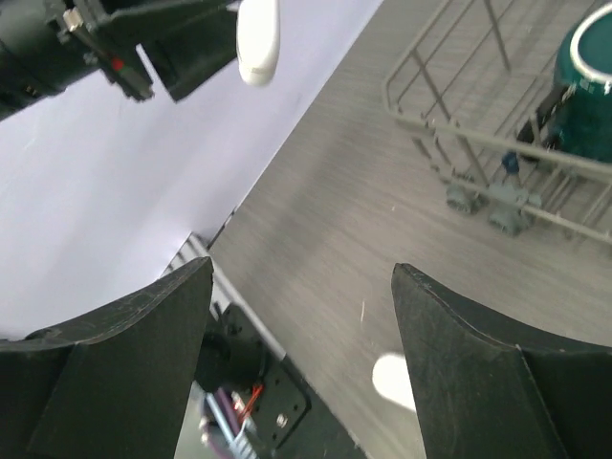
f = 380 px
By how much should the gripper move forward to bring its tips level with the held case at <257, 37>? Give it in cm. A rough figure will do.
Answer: roughly 12 centimeters
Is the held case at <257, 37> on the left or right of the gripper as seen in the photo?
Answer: left
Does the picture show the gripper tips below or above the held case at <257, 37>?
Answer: below
